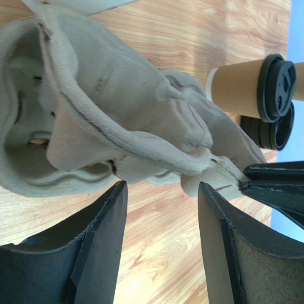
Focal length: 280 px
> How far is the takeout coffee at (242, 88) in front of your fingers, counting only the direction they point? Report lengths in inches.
Approximately 8.3 in.
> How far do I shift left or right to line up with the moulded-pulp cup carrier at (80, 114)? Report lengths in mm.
Left: 30 mm.
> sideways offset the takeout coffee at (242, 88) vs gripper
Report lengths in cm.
Right: 10.0 cm.
